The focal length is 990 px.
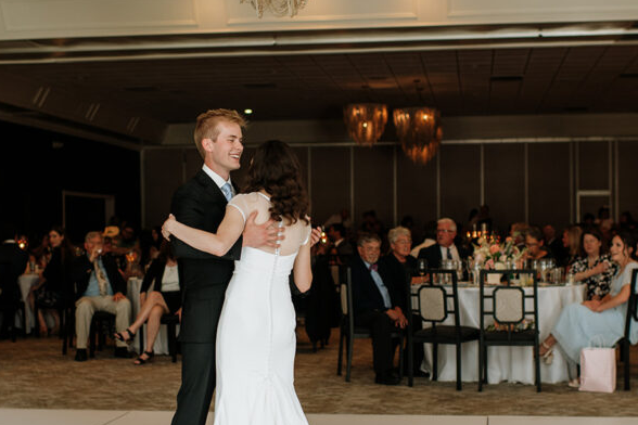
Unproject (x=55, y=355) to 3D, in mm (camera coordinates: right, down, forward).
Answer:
(-2736, 1484, 10241)

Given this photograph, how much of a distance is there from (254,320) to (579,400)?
164 inches

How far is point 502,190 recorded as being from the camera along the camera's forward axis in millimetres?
22083

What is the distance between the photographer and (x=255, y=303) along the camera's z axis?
12.5 ft

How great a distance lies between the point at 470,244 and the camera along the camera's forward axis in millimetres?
12990

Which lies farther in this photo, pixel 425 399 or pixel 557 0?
pixel 557 0

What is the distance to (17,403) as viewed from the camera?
7189 millimetres

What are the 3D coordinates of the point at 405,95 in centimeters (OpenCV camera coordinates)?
(156, -210, 1794)

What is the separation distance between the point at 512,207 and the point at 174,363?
548 inches

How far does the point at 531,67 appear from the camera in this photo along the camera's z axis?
14.9m

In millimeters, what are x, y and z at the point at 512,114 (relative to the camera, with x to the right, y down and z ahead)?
(4157, -2104, 21322)

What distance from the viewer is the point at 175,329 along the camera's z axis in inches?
389

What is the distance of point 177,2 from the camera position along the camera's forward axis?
10.3 metres

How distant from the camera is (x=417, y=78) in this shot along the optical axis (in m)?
16.0

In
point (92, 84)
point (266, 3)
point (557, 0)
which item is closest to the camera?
point (266, 3)

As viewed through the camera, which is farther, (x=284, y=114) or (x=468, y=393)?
(x=284, y=114)

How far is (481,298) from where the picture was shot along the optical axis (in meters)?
7.43

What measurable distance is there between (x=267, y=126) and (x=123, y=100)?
4.65 m

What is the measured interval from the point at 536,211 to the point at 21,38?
556 inches

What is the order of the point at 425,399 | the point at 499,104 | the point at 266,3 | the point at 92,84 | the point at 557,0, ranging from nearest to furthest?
the point at 266,3
the point at 425,399
the point at 557,0
the point at 92,84
the point at 499,104

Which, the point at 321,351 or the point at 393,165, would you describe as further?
the point at 393,165

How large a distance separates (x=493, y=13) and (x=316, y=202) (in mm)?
12917

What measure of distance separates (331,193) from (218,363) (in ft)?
62.0
